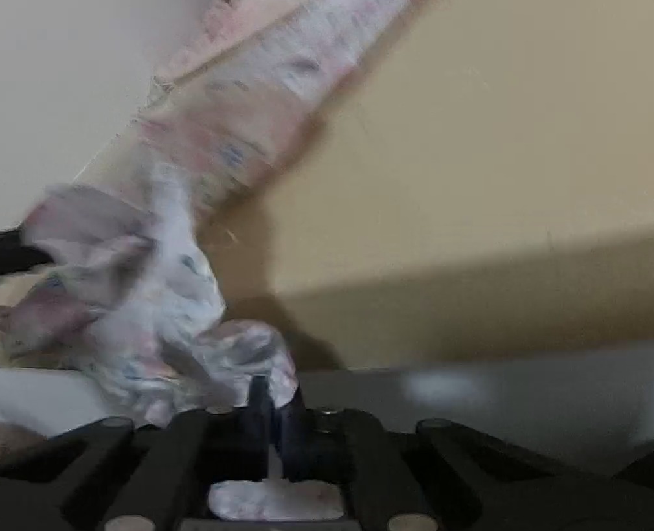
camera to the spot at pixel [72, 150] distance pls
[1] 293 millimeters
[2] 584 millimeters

2

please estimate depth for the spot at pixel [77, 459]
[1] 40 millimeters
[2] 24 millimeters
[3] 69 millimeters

3

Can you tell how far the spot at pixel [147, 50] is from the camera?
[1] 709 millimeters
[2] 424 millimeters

1

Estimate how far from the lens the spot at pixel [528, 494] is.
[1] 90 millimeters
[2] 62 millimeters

2

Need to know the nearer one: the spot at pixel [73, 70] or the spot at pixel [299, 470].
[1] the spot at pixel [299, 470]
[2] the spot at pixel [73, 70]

1

